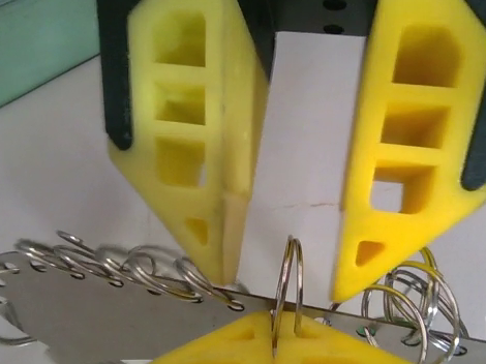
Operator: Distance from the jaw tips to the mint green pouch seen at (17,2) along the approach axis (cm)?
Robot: 30.4 centimeters.
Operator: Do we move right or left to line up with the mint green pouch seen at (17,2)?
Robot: Left.
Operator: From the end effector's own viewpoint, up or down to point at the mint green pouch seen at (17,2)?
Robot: Up.
